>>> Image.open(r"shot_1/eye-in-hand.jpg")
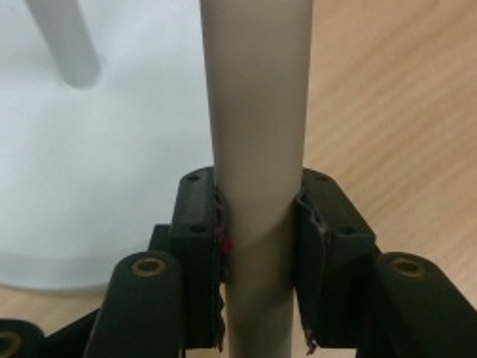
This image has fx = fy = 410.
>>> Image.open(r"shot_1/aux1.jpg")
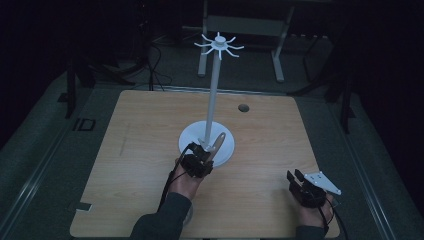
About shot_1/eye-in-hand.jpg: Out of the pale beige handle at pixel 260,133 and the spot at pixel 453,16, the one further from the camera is the spot at pixel 453,16.
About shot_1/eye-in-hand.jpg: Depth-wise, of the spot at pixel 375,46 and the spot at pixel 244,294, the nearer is the spot at pixel 244,294.
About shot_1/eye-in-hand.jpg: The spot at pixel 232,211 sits 8.7 centimeters from the camera.
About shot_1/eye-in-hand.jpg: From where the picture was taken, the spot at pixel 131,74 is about 20.1 centimeters away.
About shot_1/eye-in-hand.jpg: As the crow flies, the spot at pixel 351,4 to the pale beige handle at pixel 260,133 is 19.3 centimeters.
